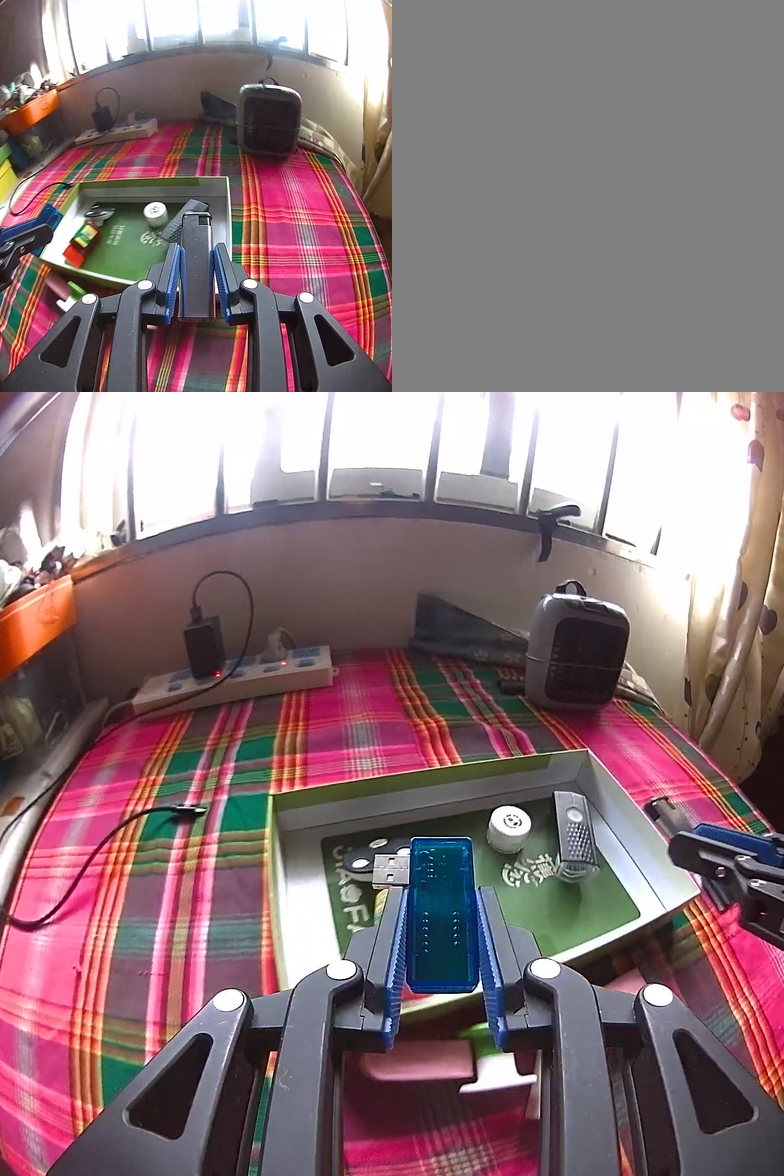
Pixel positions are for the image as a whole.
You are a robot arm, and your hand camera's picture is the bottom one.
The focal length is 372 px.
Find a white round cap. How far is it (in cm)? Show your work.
Position in the image: (508, 827)
Edge pixels: (500, 852), (516, 806)
Size in the image = sqrt((516 - 500)^2 + (852 - 806)^2) = 49 px
Physical size ≈ 3.3 cm
Depth = focal length * physical size / size in the image = 372 * 3.3 / 49 = 25.1 cm
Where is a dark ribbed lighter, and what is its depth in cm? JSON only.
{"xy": [574, 837], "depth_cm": 22.7}
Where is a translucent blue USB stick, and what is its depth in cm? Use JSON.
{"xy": [441, 915], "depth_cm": 11.3}
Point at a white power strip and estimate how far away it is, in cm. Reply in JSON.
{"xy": [236, 679], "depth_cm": 35.7}
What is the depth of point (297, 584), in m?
0.398
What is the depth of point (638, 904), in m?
0.218
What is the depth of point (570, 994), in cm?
6.8
